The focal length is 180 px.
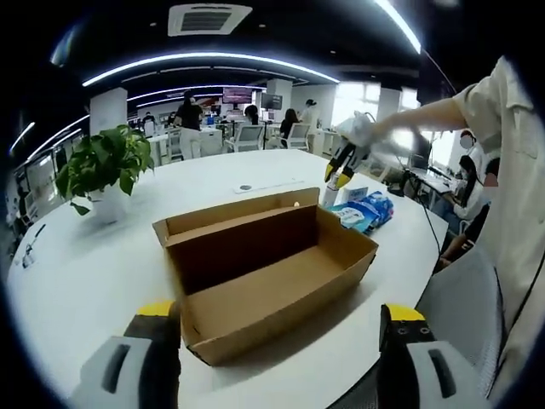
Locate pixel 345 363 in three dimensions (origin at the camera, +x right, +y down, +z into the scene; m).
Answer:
(0.088, 0.193, 0.177)

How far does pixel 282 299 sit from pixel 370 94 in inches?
212.41

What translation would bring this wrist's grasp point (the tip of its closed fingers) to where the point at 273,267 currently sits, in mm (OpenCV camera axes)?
(-11, 34, 196)

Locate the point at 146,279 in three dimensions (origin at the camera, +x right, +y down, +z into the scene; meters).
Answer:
(-0.254, 0.110, 0.256)

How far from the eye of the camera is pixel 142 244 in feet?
1.086

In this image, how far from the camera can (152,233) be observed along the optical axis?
1.205 feet

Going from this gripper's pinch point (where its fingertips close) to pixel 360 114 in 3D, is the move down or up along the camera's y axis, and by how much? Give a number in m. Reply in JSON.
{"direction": "up", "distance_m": 0.285}

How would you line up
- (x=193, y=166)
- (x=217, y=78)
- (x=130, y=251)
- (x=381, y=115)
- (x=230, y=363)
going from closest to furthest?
1. (x=230, y=363)
2. (x=130, y=251)
3. (x=193, y=166)
4. (x=381, y=115)
5. (x=217, y=78)

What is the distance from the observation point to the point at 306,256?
1.152 feet

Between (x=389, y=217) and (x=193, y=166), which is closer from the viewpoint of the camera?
(x=389, y=217)

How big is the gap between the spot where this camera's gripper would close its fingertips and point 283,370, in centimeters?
14.7

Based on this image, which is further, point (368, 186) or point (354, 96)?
point (354, 96)

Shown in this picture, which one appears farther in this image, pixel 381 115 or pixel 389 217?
pixel 381 115

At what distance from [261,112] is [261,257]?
380.2cm

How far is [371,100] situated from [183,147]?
4642 mm

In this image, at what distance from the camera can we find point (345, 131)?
343mm

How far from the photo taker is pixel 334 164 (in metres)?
0.435

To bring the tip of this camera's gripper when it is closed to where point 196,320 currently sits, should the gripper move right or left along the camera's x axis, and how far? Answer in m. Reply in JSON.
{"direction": "left", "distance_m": 0.122}

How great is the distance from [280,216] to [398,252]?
1.039 feet

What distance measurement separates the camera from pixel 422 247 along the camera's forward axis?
0.403 metres

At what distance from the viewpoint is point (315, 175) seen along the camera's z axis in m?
0.788

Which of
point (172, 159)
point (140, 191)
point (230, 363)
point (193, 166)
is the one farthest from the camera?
point (172, 159)

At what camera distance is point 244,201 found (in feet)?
1.428

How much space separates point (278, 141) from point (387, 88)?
3417mm

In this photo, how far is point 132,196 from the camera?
521 mm

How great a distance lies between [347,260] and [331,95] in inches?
227.99

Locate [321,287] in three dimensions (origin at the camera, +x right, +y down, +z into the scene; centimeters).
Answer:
(4.5, 7.4, 18.9)
